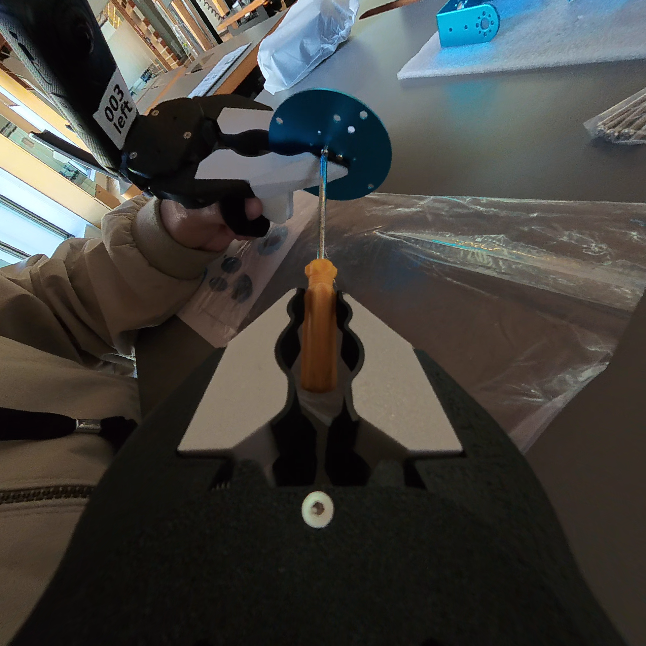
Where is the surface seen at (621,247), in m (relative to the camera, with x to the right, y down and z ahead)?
(0.138, -0.035, 0.125)

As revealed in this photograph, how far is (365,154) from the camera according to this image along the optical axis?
0.555ft

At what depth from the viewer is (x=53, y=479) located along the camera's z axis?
15.4cm

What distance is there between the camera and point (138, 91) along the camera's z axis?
4.595 meters

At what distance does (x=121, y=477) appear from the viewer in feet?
0.191

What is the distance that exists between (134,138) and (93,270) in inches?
6.61

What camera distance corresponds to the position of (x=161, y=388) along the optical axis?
0.886ft

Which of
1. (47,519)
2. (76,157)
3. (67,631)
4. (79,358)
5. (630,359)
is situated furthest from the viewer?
(76,157)

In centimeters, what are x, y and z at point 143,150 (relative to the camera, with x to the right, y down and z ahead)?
(-12.8, -12.3, 19.4)

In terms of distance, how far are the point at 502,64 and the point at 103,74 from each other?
0.286m

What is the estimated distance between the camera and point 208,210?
0.718ft

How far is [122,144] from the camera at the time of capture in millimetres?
196

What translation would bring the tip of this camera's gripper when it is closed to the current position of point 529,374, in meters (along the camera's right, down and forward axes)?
(0.094, 0.038, -0.030)

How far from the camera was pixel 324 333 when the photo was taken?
0.439 feet

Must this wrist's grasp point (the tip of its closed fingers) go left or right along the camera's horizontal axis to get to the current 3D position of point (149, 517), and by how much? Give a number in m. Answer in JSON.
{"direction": "left", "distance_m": 0.032}

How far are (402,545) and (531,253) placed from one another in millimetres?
158

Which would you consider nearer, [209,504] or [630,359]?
[209,504]

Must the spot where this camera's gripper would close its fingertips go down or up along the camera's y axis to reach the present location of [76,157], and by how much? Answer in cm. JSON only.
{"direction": "up", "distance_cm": 63.5}

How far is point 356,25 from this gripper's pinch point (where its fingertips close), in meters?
0.551

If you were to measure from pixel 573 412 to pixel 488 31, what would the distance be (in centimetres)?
31.1

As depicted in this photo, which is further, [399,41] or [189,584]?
[399,41]

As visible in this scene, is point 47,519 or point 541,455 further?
point 47,519

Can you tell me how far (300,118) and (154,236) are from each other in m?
0.184

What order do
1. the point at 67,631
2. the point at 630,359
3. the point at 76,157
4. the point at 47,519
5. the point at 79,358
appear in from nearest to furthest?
1. the point at 67,631
2. the point at 630,359
3. the point at 47,519
4. the point at 79,358
5. the point at 76,157

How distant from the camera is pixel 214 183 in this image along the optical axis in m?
0.180

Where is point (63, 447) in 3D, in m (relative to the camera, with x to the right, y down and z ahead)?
(-0.166, 0.080, 0.174)

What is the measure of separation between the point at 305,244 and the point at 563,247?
0.599 ft
